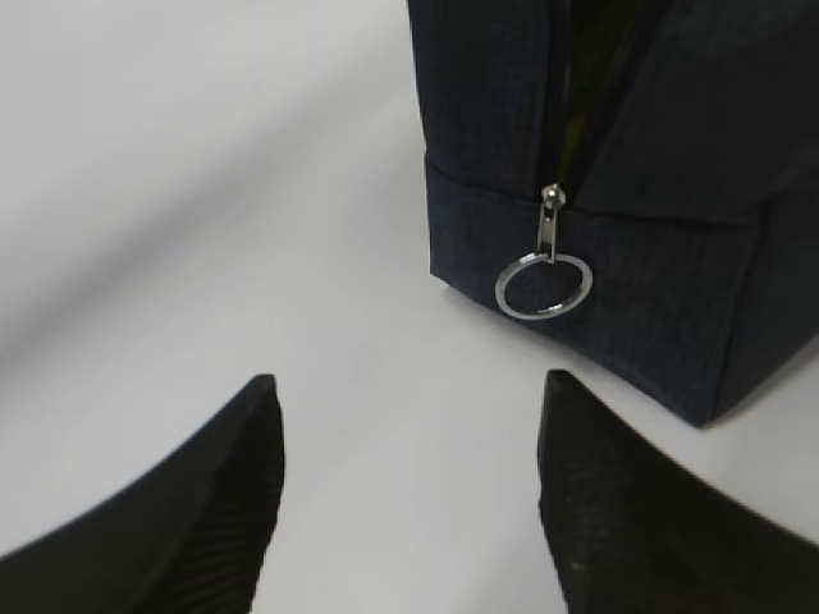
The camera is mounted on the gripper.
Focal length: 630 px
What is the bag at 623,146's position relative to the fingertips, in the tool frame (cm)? Right 5.6 cm, up 3.9 cm, forward 5.7 cm
